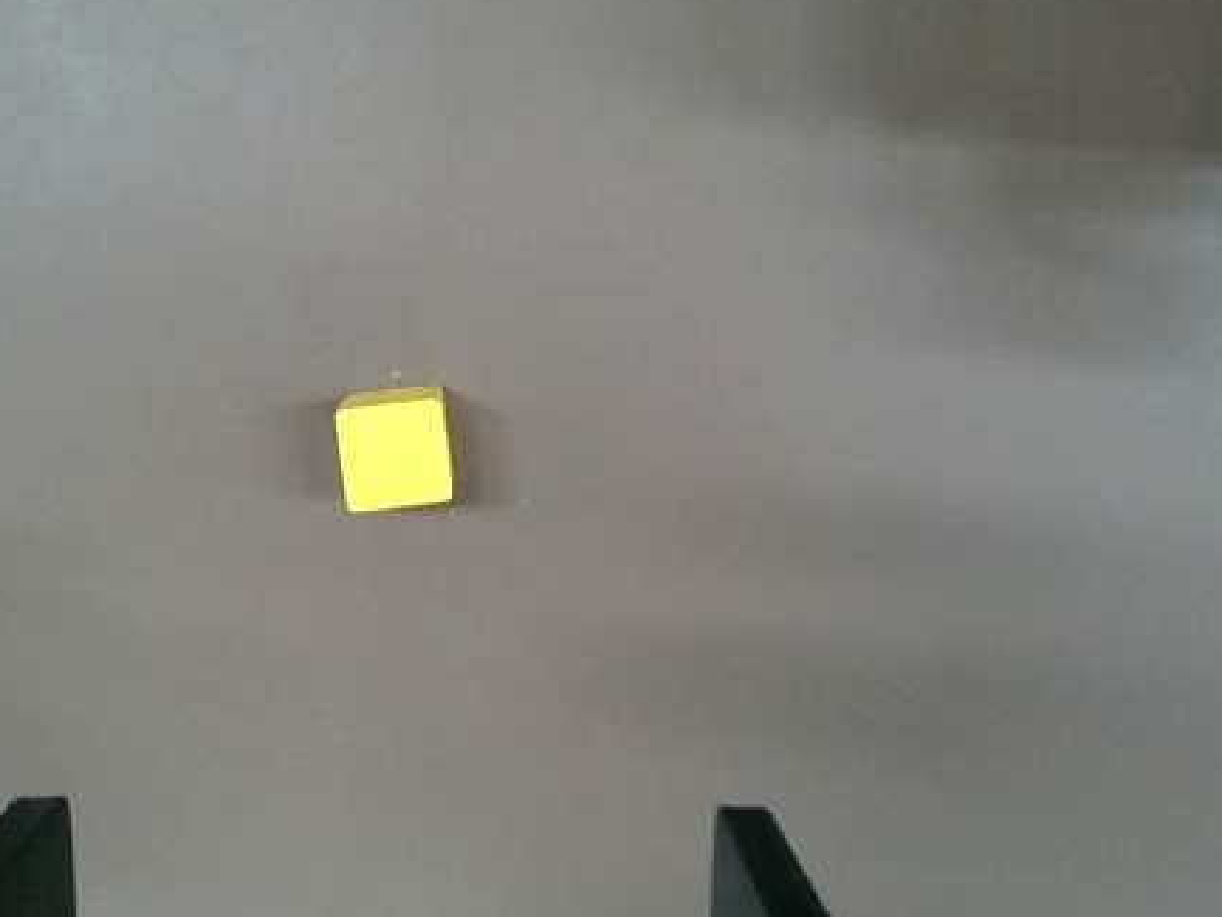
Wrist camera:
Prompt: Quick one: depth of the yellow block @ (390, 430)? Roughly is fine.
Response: approx. 50 cm

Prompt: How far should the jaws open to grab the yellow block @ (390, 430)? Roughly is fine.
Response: approx. 5 cm

